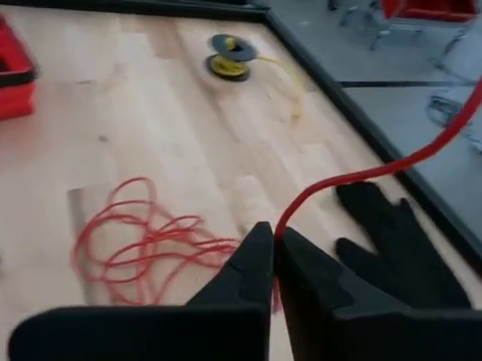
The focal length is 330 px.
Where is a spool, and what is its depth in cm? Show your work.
Position in the image: (226, 64)
Edge pixels: (224, 79), (236, 37)
Span in pixels = sqrt((236 - 224)**2 + (79 - 37)**2) = 44 px
Real span ~ 6.2 cm
Distance = focal length * real span / span in pixels = 330 * 6.2 / 44 = 46.5 cm
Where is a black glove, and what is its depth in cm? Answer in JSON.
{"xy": [409, 271], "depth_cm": 29.4}
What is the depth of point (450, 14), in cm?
276.6
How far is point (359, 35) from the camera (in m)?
2.852
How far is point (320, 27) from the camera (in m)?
2.751
